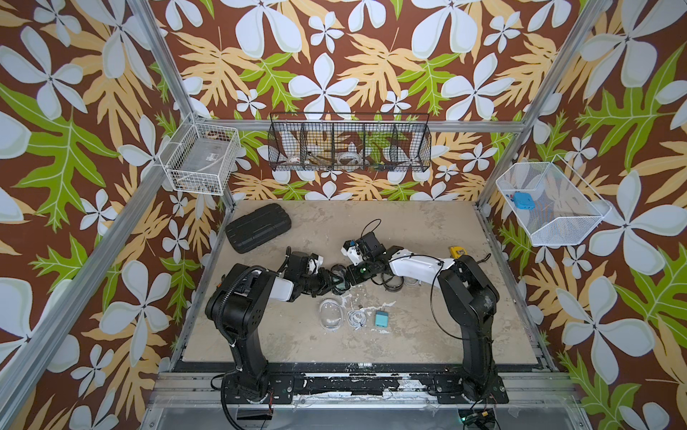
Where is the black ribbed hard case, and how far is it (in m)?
(272, 219), 1.098 m
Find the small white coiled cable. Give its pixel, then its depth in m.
(357, 318), 0.891 m
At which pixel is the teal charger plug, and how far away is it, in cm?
(381, 318), 87.3 cm
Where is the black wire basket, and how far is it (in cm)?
(335, 142), 99.8 cm
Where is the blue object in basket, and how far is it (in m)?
(522, 200), 0.872 m
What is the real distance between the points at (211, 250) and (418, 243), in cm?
87.7
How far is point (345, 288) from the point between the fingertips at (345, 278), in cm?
3.4
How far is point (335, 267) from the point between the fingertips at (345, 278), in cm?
5.5
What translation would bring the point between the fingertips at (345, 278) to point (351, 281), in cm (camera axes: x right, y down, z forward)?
1.9, -0.9, -9.6
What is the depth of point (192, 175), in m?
0.77
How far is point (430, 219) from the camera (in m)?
1.18
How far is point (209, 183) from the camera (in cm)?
80.0
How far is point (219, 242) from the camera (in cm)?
114.9
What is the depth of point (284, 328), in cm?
86.7
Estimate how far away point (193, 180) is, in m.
0.79
